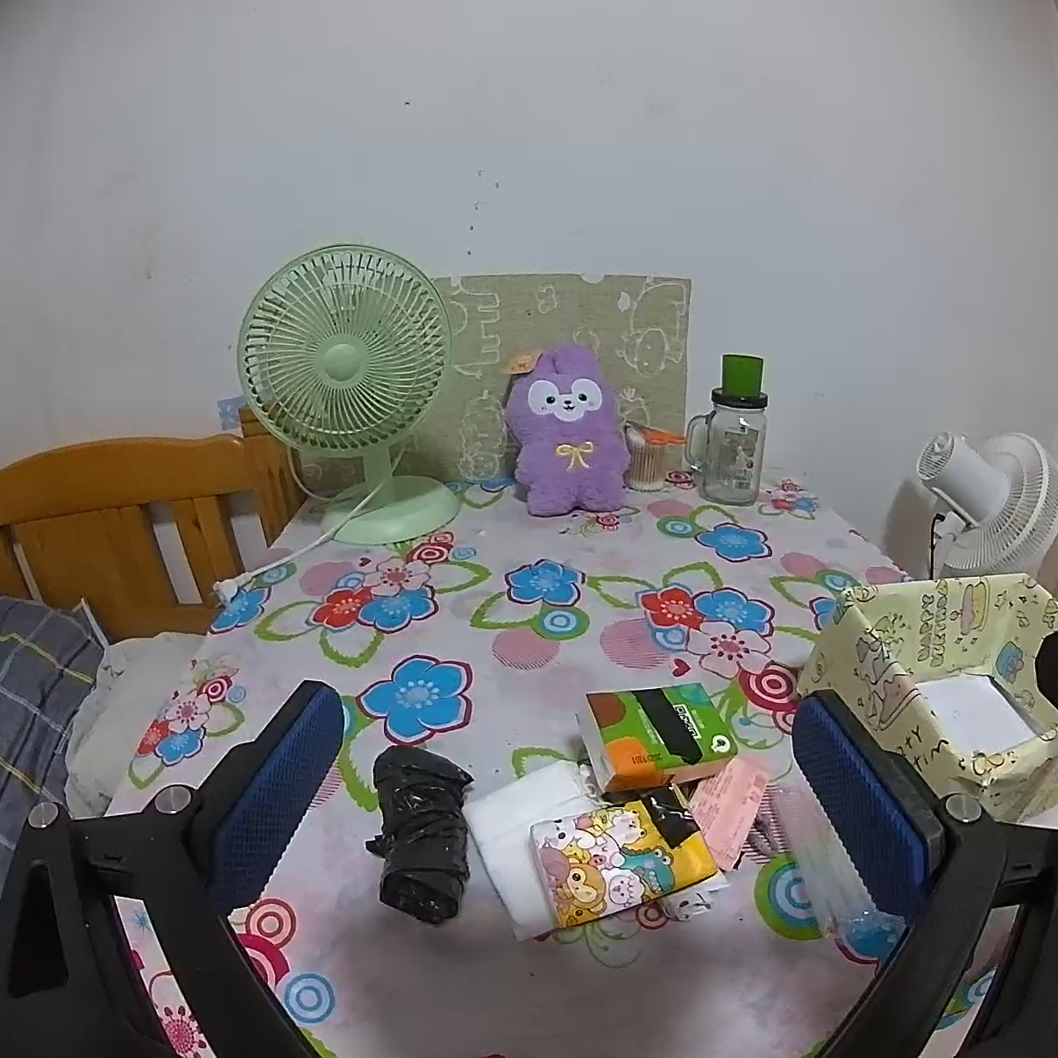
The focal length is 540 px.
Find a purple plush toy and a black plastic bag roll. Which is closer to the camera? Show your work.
Purple plush toy: at (562, 410), depth ≈ 63.2 cm
Black plastic bag roll: at (421, 841), depth ≈ 22.5 cm
Depths: 22.5 < 63.2
Answer: black plastic bag roll
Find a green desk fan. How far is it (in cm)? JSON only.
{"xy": [343, 339], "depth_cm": 44.3}
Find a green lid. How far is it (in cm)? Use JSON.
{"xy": [742, 371], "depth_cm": 60.7}
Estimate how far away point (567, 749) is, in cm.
32.1
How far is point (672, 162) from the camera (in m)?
0.601
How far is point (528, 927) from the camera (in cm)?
20.6
